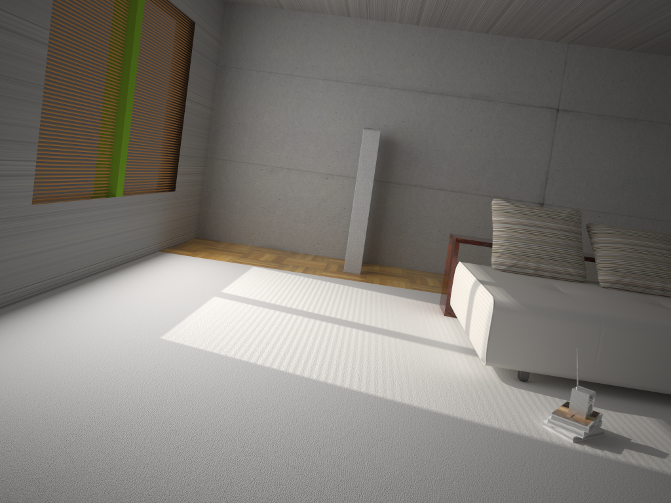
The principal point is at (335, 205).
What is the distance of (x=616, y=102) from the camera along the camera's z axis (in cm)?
733

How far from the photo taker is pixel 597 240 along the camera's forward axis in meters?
5.01

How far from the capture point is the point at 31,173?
386cm

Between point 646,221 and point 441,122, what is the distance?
289 cm

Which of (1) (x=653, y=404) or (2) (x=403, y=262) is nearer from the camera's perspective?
(1) (x=653, y=404)

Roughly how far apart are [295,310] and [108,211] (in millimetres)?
1874

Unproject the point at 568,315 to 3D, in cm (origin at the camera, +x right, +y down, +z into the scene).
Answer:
(145, 69, 360)

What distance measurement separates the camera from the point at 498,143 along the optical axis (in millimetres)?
7463

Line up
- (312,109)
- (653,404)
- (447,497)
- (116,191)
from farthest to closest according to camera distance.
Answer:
(312,109), (116,191), (653,404), (447,497)

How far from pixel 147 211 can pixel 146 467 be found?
409 centimetres

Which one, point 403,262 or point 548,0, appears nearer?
point 548,0

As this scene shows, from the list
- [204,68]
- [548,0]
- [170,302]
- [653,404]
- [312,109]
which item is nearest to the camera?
[653,404]

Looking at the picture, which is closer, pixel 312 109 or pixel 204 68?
pixel 204 68

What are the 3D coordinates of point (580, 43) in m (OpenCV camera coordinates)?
(3.07, -2.02, 7.25)

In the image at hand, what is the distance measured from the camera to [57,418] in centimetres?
242

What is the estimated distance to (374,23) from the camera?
7.49m

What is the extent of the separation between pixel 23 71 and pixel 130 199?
2.03 meters

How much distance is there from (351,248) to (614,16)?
3730 millimetres

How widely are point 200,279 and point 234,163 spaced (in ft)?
8.76

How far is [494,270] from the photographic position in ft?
16.0

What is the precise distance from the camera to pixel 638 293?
4.69 m

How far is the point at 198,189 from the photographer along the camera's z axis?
7586 millimetres

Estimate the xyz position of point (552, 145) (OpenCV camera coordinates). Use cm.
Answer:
(277, -77, 741)
